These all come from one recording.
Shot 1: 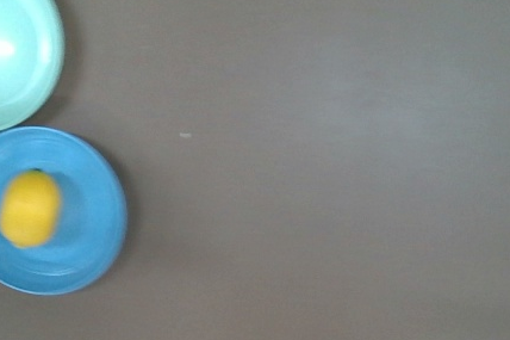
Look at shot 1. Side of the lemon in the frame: left.
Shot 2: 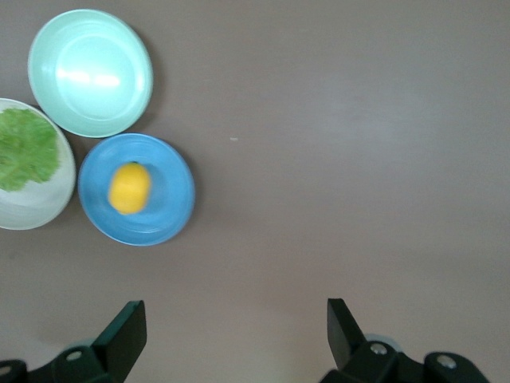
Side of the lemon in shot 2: left.
